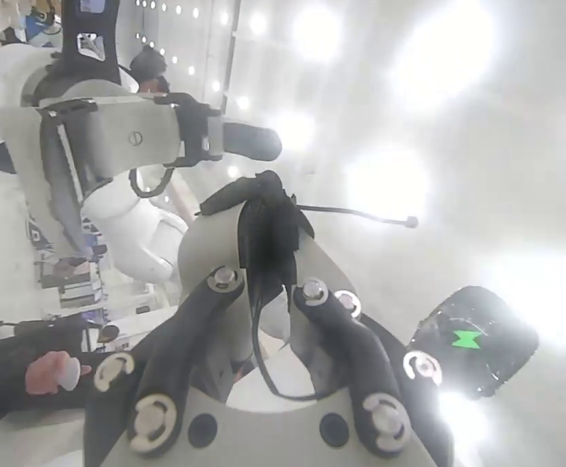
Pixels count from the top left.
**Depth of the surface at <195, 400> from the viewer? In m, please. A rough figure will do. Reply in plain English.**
From where the picture was taken, the surface at <195, 400> is about 0.07 m away.

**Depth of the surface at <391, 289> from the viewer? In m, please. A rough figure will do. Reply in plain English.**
From where the picture was taken, the surface at <391, 289> is about 4.61 m away.

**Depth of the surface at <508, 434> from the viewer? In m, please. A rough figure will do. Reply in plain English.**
From where the picture was taken, the surface at <508, 434> is about 4.19 m away.

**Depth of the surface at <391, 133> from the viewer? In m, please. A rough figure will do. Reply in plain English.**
From where the picture was taken, the surface at <391, 133> is about 4.28 m away.

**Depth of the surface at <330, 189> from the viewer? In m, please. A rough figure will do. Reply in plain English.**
From where the picture was taken, the surface at <330, 189> is about 4.92 m away.

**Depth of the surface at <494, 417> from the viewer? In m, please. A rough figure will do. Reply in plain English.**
From where the picture was taken, the surface at <494, 417> is about 4.25 m away.

